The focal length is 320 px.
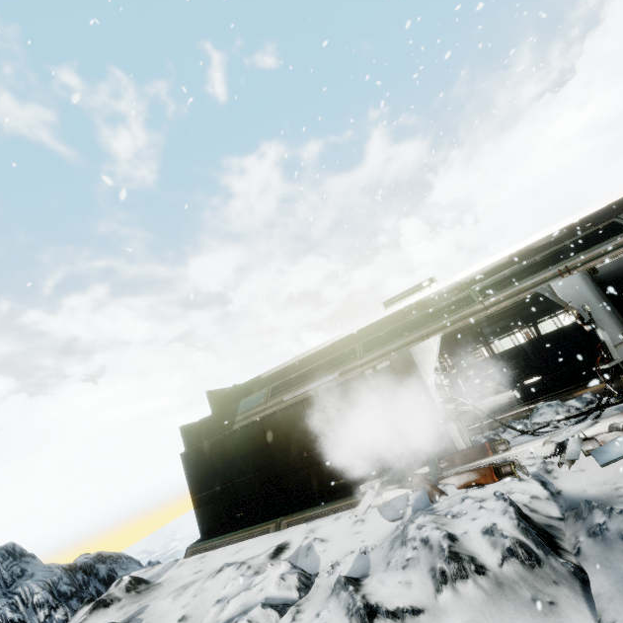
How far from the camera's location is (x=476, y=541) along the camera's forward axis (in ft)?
13.5

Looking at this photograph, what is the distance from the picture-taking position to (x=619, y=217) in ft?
25.2

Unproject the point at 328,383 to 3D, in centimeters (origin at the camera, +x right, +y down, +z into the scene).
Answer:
(50, 218, 946)

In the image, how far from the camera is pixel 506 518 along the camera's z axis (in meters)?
4.14

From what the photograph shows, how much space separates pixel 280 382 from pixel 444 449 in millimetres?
5926

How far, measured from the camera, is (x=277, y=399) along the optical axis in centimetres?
1035

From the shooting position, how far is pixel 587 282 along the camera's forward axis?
6.81 meters

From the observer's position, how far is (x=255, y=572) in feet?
21.3

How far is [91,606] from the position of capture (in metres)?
7.46

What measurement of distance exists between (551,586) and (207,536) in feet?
31.8

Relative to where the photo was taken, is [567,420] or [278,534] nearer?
[567,420]

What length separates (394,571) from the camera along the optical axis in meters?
4.34

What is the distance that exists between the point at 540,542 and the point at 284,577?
387 cm

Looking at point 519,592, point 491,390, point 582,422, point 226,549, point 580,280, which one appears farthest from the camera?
point 491,390

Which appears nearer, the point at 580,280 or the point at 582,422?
the point at 582,422

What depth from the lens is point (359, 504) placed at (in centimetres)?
733

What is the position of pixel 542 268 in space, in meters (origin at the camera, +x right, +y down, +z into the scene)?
(8.69, -1.60, 11.91)

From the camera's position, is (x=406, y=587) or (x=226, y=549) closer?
(x=406, y=587)

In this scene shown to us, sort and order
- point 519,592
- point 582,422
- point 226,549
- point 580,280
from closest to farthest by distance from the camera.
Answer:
point 519,592 < point 582,422 < point 580,280 < point 226,549

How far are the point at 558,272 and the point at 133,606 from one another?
12.6 meters

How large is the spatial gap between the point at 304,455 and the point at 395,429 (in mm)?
2734

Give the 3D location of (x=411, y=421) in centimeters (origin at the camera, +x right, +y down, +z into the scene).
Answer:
(259, 287, 824)

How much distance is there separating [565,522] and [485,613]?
193cm
